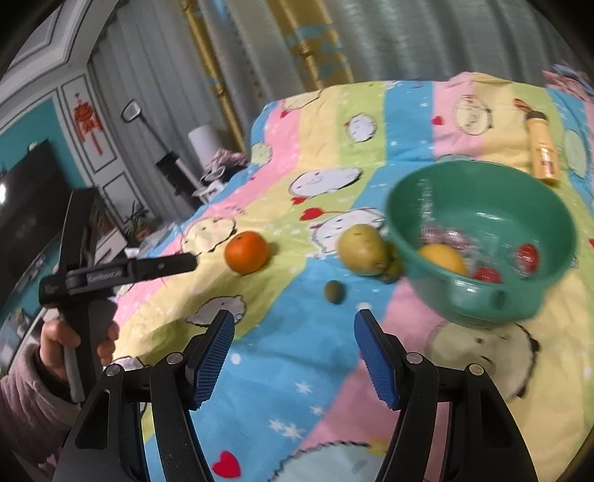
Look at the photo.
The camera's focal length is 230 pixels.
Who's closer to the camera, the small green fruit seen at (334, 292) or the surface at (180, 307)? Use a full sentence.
Of the small green fruit seen at (334, 292) and the surface at (180, 307), the one in front from the camera's view is the small green fruit seen at (334, 292).
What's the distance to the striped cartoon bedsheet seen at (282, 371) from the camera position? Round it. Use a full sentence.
Seen from the camera, the striped cartoon bedsheet seen at (282, 371) lies at a depth of 18 cm.
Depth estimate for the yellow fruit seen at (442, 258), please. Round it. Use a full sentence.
The estimated depth of the yellow fruit seen at (442, 258) from the camera is 16 cm.
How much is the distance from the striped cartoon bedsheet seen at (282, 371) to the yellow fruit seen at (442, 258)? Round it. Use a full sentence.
Measured in 3D, the distance from the striped cartoon bedsheet seen at (282, 371) to the yellow fruit seen at (442, 258) is 16 cm.
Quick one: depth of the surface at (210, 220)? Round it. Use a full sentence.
The surface at (210, 220) has a depth from the camera of 51 cm.
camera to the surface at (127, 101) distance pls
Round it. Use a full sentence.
Looking through the camera, the surface at (127, 101) is about 124 cm away.
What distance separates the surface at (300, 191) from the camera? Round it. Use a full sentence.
By my estimate, the surface at (300, 191) is 48 cm from the camera.
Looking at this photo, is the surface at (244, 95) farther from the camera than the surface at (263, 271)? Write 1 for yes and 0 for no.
1
